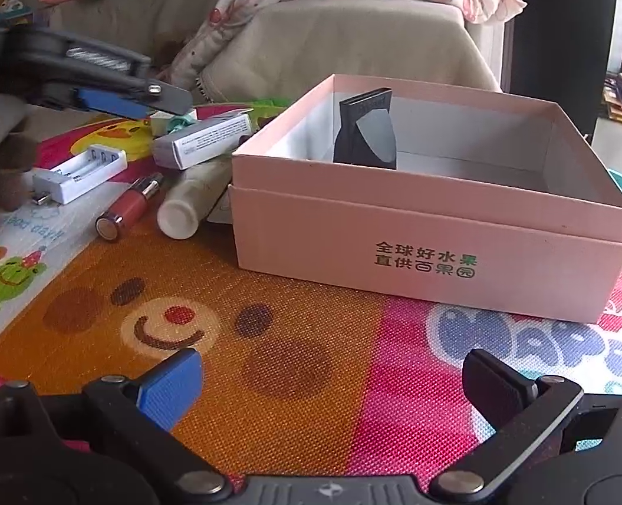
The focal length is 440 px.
> How far off is the surface at 77,330 from whoever took this picture? No need to be exact.
8 inches
> Give me the depth of the surface at 236,331. No need to be exact.
8 inches
> Tell me the distance from the viewpoint to the surface at 324,386. No need to be exact.
7 inches
> For this image, determine the depth of the surface at 394,58. No need to be exact.
18 inches
> For the log: distance between the surface at 394,58 and the surface at 513,310? No need to be exact.
14 inches
> how far the surface at 290,225 from the surface at 236,331
No need to be exact.
2 inches
